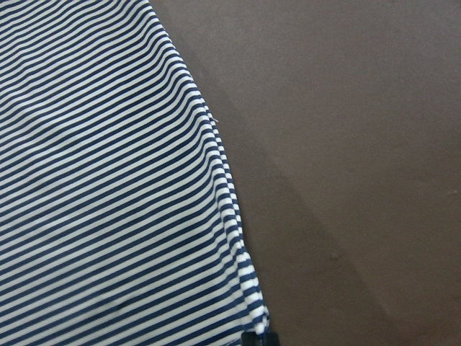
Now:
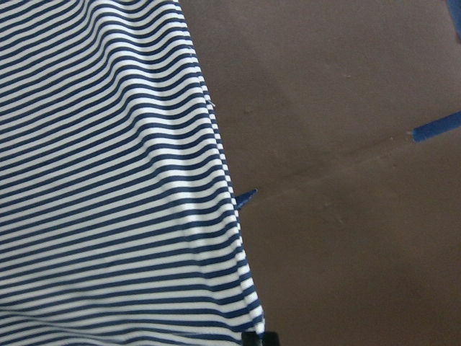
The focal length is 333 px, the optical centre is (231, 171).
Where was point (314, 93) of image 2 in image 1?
[414, 219]
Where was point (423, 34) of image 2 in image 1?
out of view
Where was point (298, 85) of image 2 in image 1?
[391, 212]
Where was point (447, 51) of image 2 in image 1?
out of view
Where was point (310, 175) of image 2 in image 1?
[440, 333]
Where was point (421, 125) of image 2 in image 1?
out of view
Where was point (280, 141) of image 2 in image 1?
[386, 289]
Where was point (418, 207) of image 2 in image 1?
out of view
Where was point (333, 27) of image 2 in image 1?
[416, 137]
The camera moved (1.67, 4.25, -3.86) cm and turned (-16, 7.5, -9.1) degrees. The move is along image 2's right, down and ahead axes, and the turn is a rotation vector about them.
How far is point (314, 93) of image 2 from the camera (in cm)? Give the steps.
In image 1: (414, 219)
Lens distortion: small
With the camera's turn undone = (414, 219) rotated by (16, -7.5, 9.1) degrees = (357, 149)
Disparity in y = 149 − 93 = 56 px
Pixels from centre = 149 − 171 = -22 px
Depth = (focal length × move down − pixels from centre × move ahead) / disparity = (333 × 4.25 − (-22) × (-3.86)) / 56 = (1415.25 − 84.92) / 56 = 1330.33 / 56 = 23.8 cm
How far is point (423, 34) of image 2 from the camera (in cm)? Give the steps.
In image 1: out of view, so can't triangulate
Estimated depth ≈ 23.6 cm
